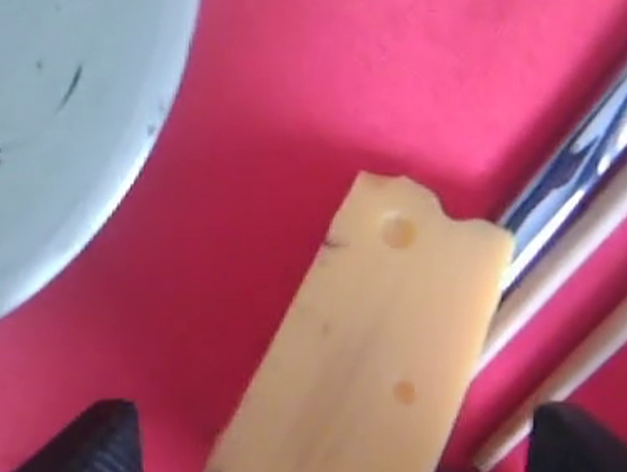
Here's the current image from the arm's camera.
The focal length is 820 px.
The depth of the metal knife seen at <586, 148> is 15 centimeters.
The depth of the surface at <569, 183> is 15 centimeters.
The depth of the surface at <442, 333> is 14 centimeters.
The depth of the surface at <318, 203> is 16 centimeters.
The depth of the surface at <617, 118> is 15 centimeters.
The depth of the surface at <626, 22> is 14 centimeters.
